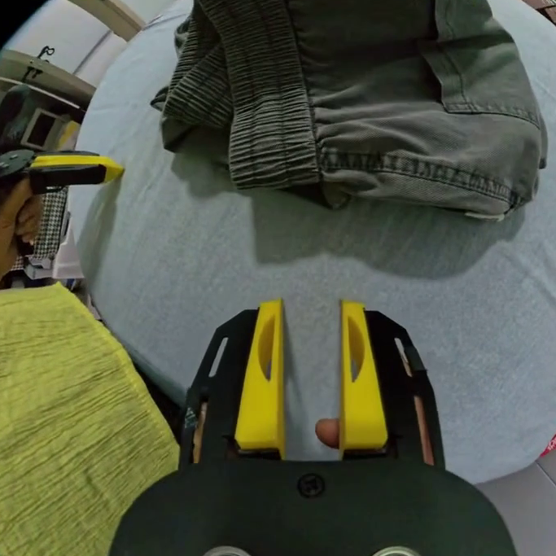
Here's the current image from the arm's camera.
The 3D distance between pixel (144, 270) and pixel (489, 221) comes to 591 mm.
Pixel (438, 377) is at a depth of 261 mm.
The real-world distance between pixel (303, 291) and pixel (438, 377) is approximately 244 mm.
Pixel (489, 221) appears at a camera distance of 241 mm.
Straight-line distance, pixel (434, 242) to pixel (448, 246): 23 mm.
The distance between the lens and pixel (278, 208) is 329 mm.
